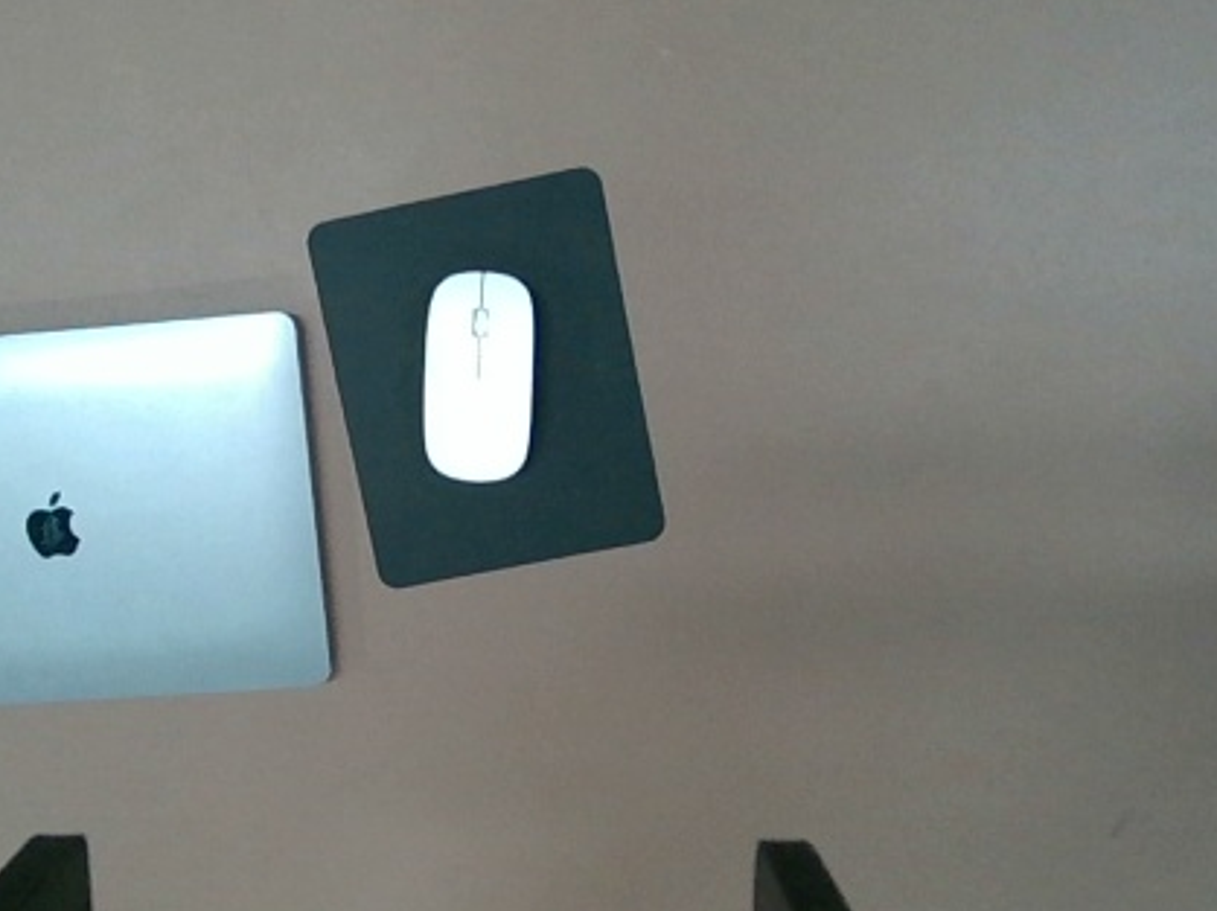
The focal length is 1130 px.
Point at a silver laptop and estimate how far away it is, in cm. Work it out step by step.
Position in the image: (39, 516)
Opposite edges: (34, 336), (65, 698)
Size in pixels = √((65 − 34)² + (698 − 336)²) = 363 px
True size ≈ 20.9 cm
Depth = focal length × true size / size in pixels = 1130 × 20.9 / 363 = 65.1 cm
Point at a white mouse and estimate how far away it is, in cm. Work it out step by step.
Position in the image: (478, 321)
Opposite edges: (478, 272), (478, 481)
Size in pixels = 481 − 272 = 209 px
True size ≈ 11.3 cm
Depth = focal length × true size / size in pixels = 1130 × 11.3 / 209 = 61.1 cm
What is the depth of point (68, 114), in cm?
61.7
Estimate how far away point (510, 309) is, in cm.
60.6
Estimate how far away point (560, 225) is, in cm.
61.4
